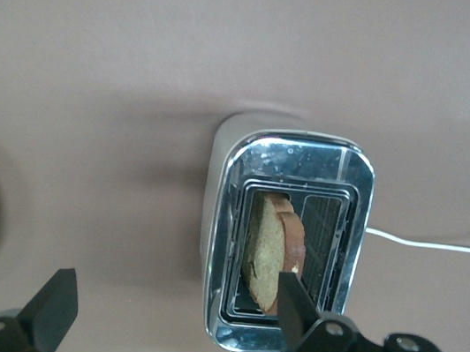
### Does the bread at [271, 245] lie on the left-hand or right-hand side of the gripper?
right

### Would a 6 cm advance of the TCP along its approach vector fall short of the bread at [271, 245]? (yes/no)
yes

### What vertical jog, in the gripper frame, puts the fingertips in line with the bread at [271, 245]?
down: 4.0 cm

